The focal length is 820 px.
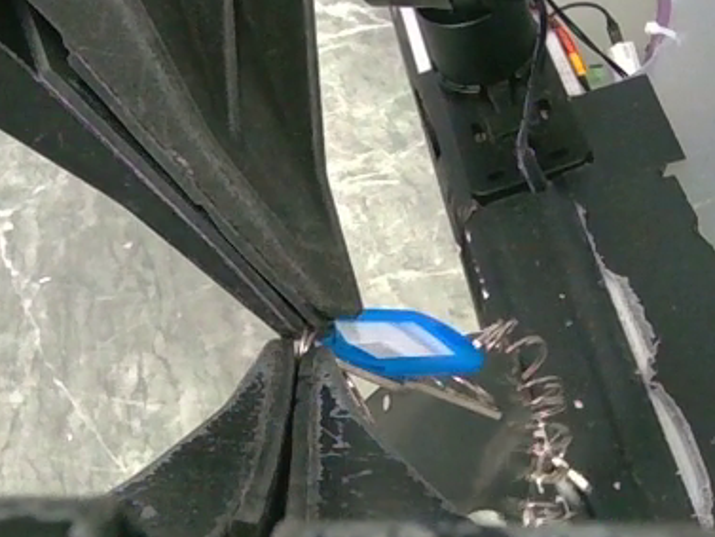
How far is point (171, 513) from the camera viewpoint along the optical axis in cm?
7.3

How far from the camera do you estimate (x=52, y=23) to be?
119 millimetres

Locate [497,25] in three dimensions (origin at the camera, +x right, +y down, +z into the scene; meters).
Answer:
(0.076, -0.133, 0.447)

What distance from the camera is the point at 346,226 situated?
1.613 feet

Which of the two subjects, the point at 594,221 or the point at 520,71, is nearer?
the point at 594,221

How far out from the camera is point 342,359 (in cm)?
15.5

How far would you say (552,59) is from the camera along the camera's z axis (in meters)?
0.499

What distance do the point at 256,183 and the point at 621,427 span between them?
11.23 inches

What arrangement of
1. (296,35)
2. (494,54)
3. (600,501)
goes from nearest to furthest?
(296,35) → (600,501) → (494,54)

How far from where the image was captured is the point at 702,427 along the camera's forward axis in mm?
358

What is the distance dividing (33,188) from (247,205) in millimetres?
536

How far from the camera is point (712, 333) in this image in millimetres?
378

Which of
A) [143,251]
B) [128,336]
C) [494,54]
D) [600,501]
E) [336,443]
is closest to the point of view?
[336,443]

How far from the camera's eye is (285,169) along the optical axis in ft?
0.487

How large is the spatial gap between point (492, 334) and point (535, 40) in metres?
0.178

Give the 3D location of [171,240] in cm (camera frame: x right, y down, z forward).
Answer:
(-3.2, -0.5, 13.9)

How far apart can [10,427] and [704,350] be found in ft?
1.304

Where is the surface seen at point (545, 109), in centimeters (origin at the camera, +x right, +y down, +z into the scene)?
(11.0, -9.3, 48.0)

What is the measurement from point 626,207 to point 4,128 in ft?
1.164

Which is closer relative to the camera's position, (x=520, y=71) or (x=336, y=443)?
(x=336, y=443)

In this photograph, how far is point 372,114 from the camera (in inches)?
20.91

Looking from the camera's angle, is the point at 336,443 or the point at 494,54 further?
the point at 494,54

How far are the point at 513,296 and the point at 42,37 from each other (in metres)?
0.332
